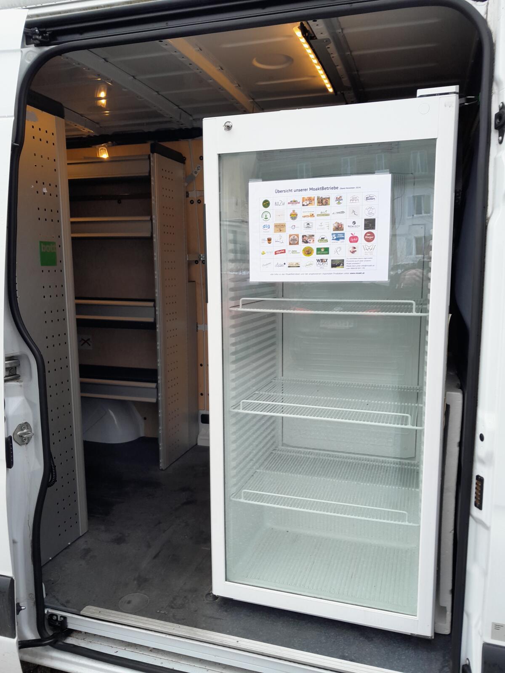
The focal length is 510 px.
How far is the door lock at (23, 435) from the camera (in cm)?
161.8
